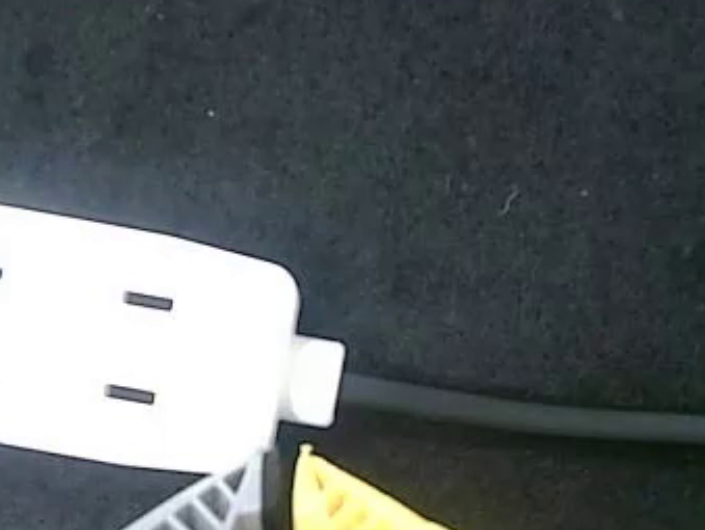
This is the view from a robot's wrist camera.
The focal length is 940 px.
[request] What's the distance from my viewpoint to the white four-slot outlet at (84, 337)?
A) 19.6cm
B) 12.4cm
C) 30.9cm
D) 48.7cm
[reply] B) 12.4cm
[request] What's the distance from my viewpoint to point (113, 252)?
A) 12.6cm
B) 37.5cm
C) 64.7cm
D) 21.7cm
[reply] A) 12.6cm
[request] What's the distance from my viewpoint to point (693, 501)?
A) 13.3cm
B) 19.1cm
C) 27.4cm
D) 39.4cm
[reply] A) 13.3cm
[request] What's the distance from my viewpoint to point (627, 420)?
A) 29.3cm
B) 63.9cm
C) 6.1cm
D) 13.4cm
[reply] D) 13.4cm
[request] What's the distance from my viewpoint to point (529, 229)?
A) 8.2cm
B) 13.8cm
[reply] B) 13.8cm
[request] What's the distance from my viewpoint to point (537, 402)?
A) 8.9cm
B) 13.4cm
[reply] B) 13.4cm
